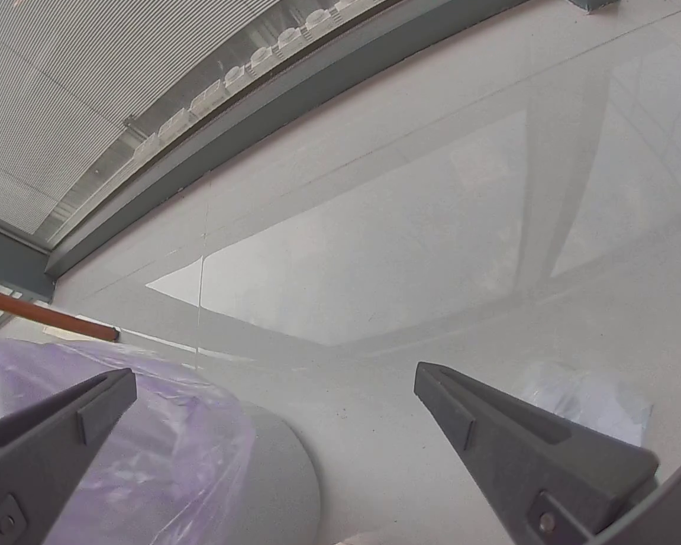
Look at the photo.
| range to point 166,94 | 433 mm |
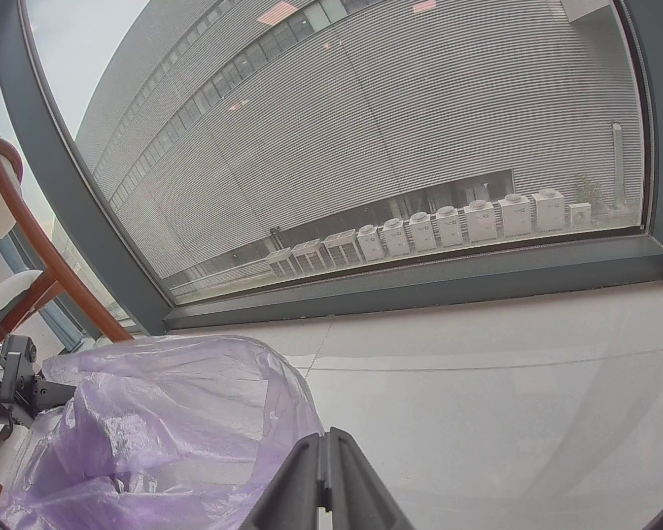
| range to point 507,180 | 369 mm |
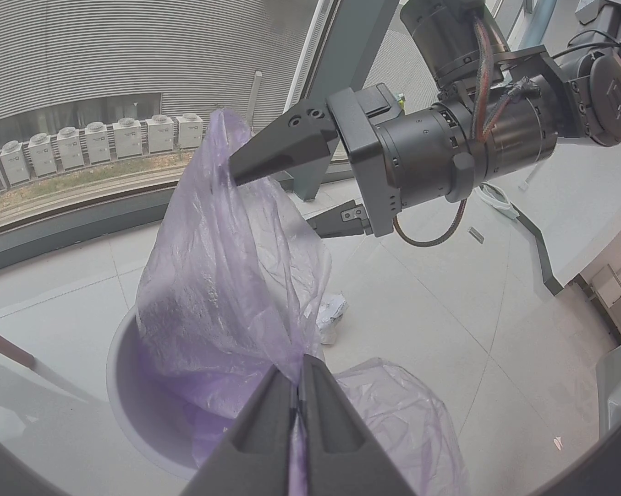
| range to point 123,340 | 191 mm |
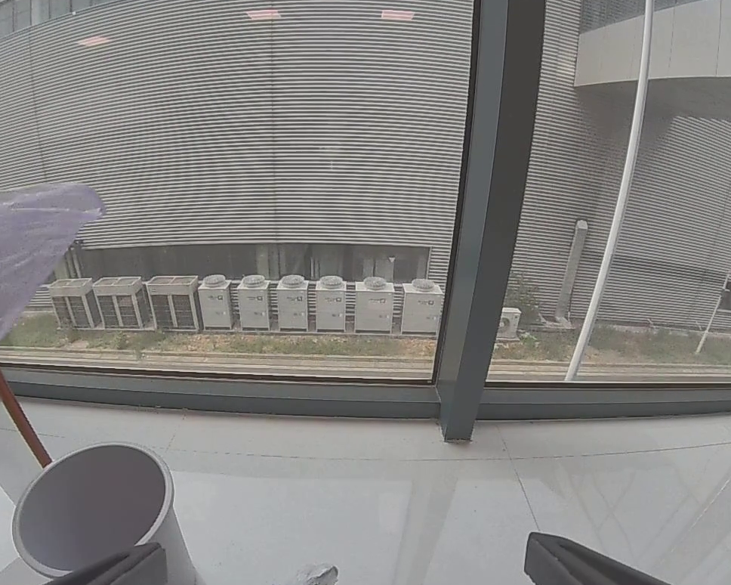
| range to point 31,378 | 895 mm |
